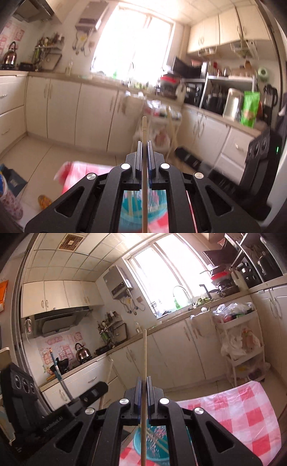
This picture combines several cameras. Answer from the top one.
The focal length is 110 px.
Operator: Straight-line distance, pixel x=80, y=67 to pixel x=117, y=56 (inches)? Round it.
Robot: about 22 in
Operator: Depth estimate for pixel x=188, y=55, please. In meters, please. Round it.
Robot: about 1.54 m
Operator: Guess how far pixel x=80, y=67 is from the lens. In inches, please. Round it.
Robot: about 50 in
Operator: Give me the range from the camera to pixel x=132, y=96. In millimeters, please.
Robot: about 913 mm
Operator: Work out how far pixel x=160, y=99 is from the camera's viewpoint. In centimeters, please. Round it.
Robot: about 112 cm
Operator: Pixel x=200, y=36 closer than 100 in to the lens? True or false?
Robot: true
